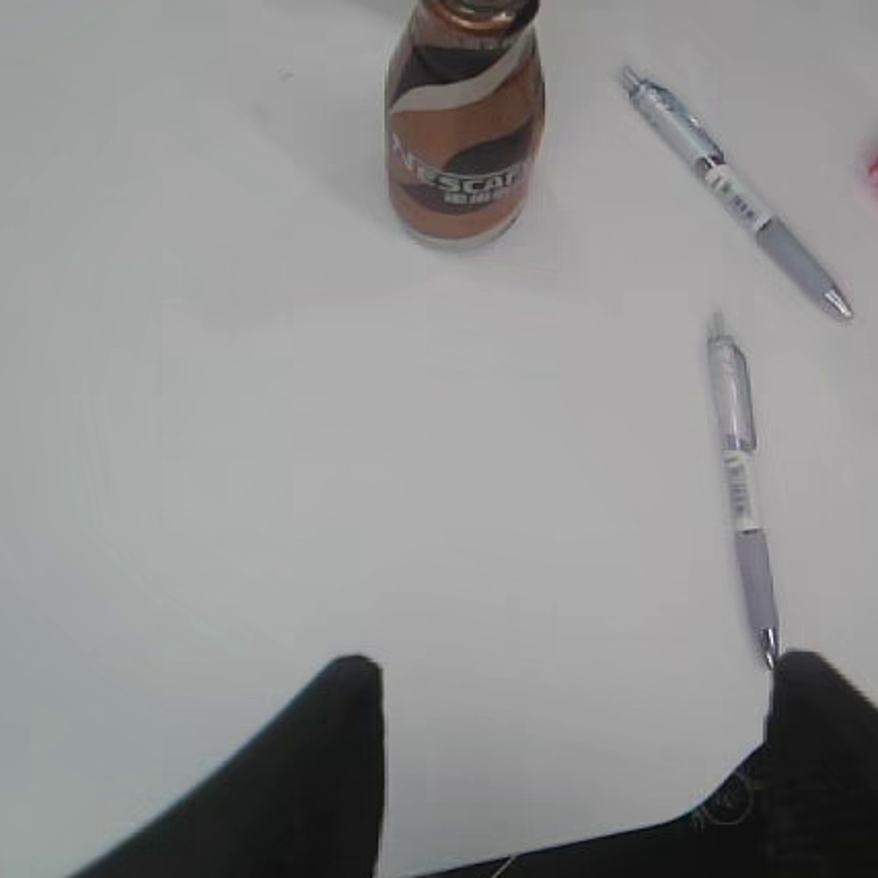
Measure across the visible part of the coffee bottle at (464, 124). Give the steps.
Actual size ≈ 5.3 cm
Endpoints: (387, 124), (541, 124)
Apparent size = 541 − 387 = 154 px
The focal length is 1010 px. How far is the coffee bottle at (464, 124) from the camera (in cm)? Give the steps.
Distance from the camera = focal length × actual size / apparent size = 1010 × 5.3 / 154 = 34.8 cm
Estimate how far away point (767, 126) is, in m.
0.462
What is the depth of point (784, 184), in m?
0.457
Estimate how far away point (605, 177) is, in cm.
44.3
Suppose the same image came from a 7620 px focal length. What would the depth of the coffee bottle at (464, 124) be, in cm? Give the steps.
Distance from the camera = focal length × actual size / apparent size = 7620 × 5.3 / 154 = 262.2 cm
